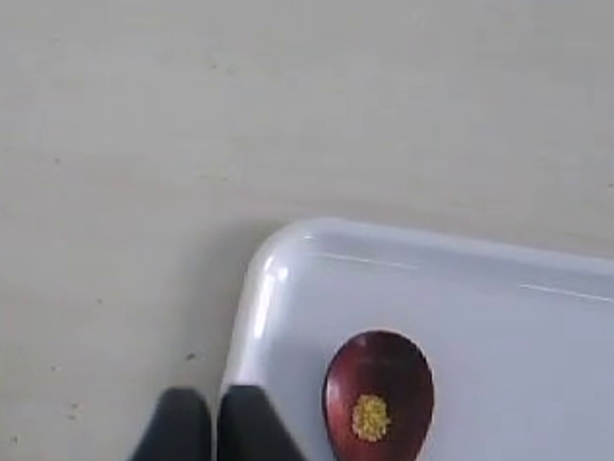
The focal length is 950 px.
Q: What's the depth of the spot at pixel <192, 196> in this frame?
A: 42.2 centimetres
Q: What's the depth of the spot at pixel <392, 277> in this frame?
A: 40.3 centimetres
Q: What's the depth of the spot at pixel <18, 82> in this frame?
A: 45.0 centimetres
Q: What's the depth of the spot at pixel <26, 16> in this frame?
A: 46.7 centimetres
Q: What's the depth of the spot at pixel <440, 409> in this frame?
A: 38.0 centimetres
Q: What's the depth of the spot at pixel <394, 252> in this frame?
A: 40.4 centimetres
